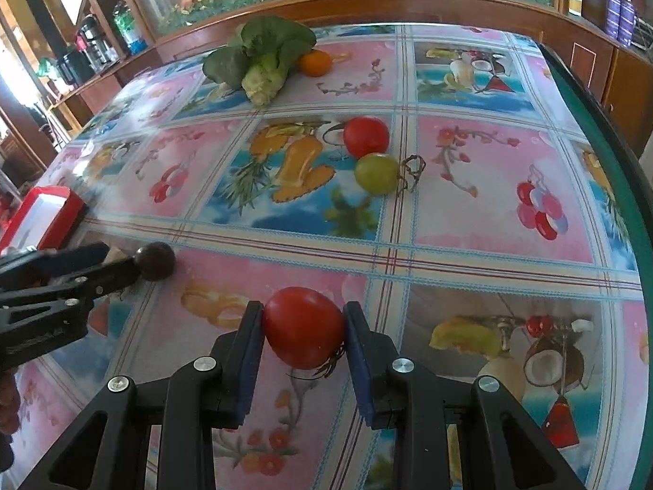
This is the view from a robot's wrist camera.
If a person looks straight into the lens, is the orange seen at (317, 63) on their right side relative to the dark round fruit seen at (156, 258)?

no

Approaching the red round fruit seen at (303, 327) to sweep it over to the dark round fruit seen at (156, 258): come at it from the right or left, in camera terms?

right

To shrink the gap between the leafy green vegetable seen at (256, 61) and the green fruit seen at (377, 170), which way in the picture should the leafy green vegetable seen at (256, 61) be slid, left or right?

right

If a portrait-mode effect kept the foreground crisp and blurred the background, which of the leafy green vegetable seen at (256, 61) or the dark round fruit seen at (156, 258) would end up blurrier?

the leafy green vegetable

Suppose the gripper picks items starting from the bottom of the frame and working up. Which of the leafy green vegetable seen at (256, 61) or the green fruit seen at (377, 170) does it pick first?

the green fruit

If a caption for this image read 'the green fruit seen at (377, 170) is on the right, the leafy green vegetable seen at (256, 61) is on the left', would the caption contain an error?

no

